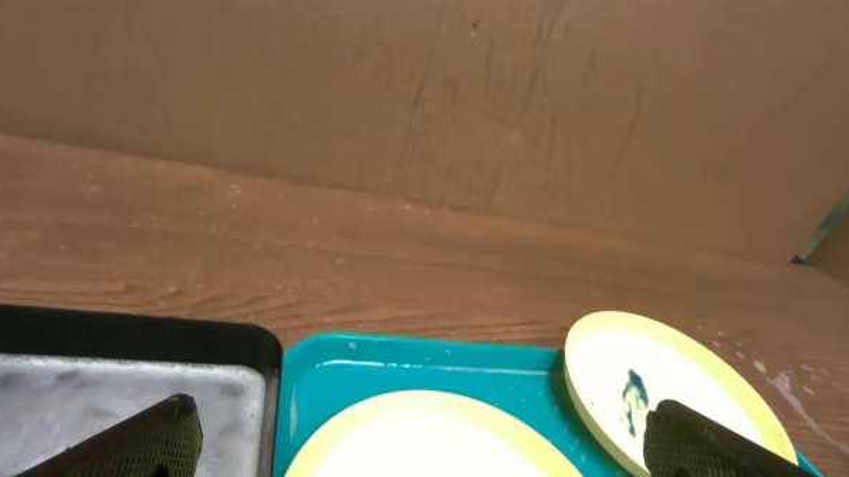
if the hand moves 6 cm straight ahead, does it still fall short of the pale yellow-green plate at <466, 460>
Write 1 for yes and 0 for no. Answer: 1
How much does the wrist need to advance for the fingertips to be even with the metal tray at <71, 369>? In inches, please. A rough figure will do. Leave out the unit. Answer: 6
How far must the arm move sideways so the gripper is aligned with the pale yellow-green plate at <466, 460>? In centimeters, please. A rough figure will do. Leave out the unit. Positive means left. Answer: -3
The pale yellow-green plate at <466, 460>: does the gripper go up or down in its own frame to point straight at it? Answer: down
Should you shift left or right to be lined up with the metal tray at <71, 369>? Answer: left
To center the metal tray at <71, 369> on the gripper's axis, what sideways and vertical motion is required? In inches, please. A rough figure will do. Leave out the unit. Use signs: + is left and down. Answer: [8, 4]
